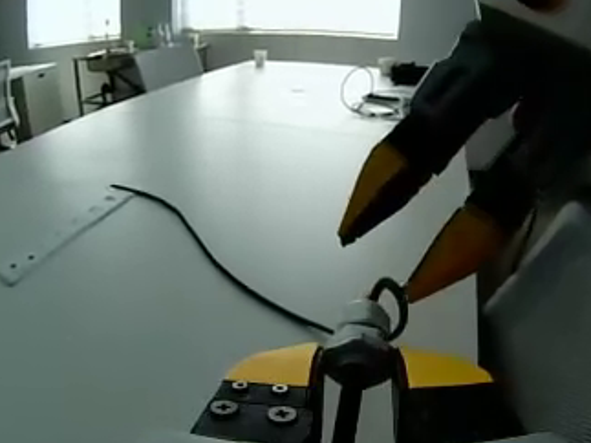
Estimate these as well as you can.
1. Could you estimate how far the gland at column 361, row 341 is from the camera? Give it in cm. Number only.
11.5
2. Give me the direct distance from the surface at column 92, row 286 to the gland at column 361, row 341. Give it in cm. Number only.
43.6
3. Depth reading at the surface at column 262, row 372? Give it in cm. Number only.
9.8
4. distance camera the surface at column 399, row 194
Give it in cm. Number only.
17.1
